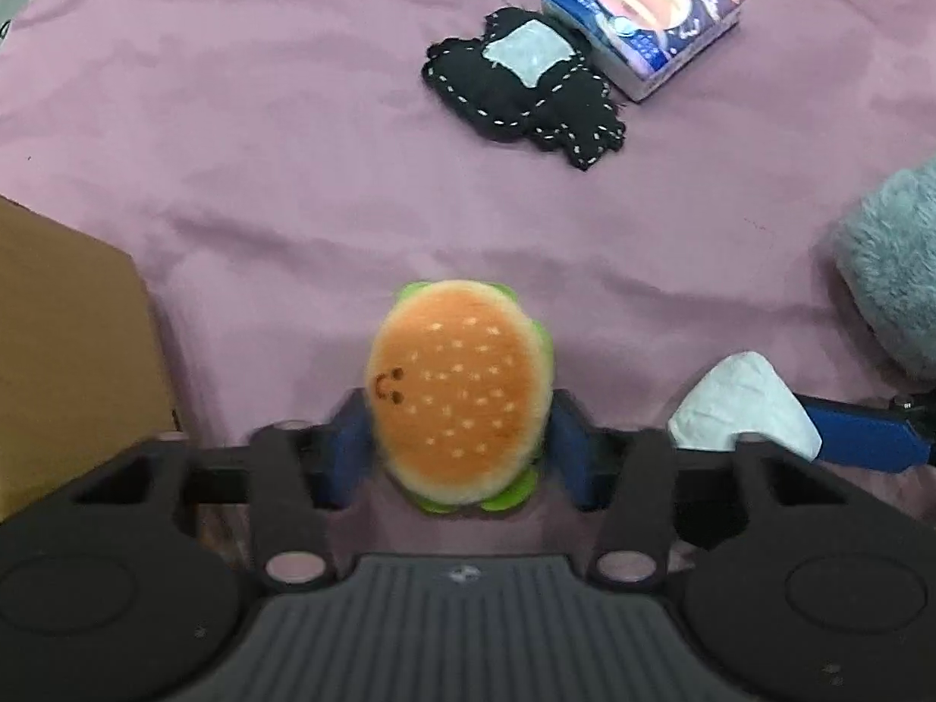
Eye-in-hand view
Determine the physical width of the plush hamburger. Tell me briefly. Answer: roughly 4.4 centimetres
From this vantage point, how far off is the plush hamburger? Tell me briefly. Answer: Approximately 12.9 centimetres.
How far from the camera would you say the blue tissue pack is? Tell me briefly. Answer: Depth: 18.7 centimetres.
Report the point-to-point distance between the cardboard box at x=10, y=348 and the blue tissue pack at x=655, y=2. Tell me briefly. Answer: Estimated: 22.5 centimetres.
